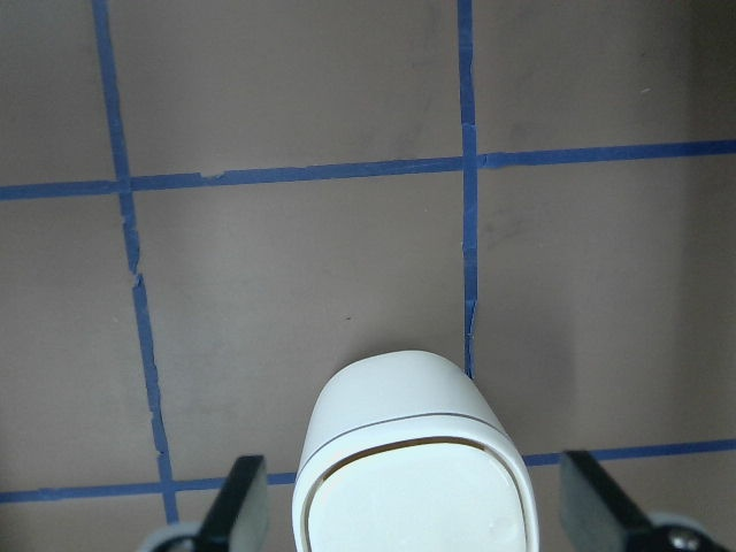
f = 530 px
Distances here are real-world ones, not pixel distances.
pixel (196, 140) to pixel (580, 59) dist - 26.9 centimetres.
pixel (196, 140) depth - 36.4 centimetres.
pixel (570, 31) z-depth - 35.9 centimetres.
